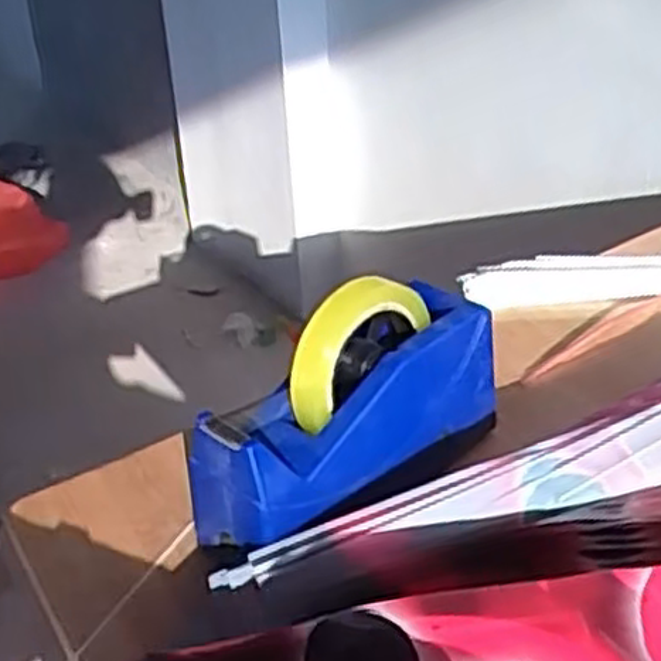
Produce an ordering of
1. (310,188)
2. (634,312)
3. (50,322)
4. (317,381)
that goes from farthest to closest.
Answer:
(50,322) → (310,188) → (634,312) → (317,381)

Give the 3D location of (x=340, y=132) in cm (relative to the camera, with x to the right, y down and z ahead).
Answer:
(1.6, -32.0, 151.5)

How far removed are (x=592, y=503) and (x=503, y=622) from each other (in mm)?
136

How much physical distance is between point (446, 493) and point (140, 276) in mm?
1495

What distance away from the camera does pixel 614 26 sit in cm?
99.7

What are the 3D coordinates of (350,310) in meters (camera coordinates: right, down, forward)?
(0.011, -0.011, 0.520)

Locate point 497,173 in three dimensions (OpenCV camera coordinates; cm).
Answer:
(22.2, -20.9, 125.0)

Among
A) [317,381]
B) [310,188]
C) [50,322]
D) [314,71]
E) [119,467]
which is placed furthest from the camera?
[50,322]

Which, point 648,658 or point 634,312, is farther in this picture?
point 634,312

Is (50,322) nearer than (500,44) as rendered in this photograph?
No

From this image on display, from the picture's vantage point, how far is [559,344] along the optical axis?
2.294ft

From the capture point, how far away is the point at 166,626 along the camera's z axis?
49.6 centimetres

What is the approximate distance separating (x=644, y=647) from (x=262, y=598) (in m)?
0.18

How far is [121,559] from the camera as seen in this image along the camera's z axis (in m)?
0.55

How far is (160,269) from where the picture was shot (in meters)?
1.93

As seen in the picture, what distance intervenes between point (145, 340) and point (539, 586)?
148.5 cm

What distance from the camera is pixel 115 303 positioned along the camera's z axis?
1.90 m

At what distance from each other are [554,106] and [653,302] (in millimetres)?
443

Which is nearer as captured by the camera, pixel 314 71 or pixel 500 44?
pixel 500 44

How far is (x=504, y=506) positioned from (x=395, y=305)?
5.02 inches

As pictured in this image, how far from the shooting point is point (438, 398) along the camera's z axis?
56.8cm

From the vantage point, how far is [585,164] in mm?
1156

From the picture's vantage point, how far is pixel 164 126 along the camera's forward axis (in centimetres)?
208.4
